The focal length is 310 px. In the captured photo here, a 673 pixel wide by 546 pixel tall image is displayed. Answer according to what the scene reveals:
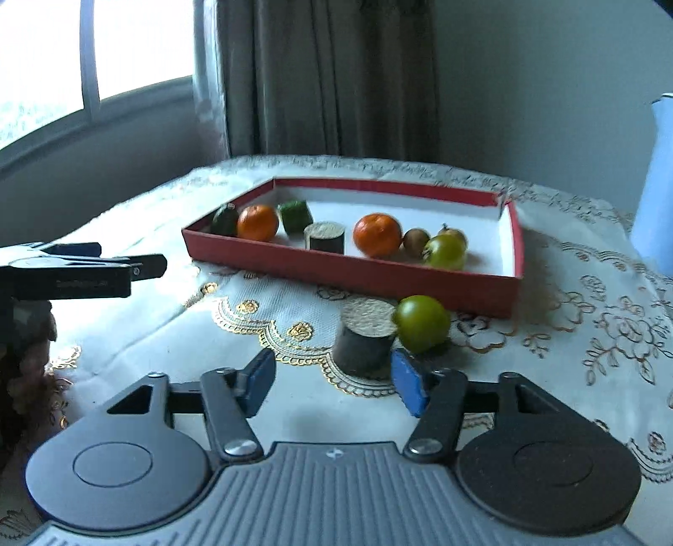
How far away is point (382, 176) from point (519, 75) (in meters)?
0.796

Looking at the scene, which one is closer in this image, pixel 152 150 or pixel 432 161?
pixel 152 150

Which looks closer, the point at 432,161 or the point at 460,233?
the point at 460,233

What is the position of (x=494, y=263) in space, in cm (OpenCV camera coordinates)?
(14.6, -1.6, 26.3)

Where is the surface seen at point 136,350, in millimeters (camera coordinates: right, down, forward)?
(-153, 53, 203)

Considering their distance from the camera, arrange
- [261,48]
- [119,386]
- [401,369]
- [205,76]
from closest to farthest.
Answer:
[401,369] < [119,386] < [261,48] < [205,76]

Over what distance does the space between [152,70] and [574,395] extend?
119.1 centimetres

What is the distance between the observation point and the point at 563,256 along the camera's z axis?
0.883 feet

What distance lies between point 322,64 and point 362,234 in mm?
822

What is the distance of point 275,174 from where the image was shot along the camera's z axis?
563mm

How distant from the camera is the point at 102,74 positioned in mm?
624

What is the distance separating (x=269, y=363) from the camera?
0.121 m

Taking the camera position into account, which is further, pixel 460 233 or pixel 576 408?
pixel 460 233

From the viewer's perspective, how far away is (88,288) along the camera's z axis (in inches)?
5.54

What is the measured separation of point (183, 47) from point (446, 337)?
111.5 cm

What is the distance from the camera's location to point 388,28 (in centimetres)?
88.2

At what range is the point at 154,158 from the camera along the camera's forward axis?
2.723 ft

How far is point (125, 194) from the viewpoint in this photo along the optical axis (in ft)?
2.704

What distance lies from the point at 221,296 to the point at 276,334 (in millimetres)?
73

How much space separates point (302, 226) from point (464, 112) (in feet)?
3.445

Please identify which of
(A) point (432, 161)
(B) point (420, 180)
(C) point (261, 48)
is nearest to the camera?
(B) point (420, 180)

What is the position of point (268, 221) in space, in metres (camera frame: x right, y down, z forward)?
(-0.068, -0.060, 0.309)

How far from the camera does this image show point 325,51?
0.780m
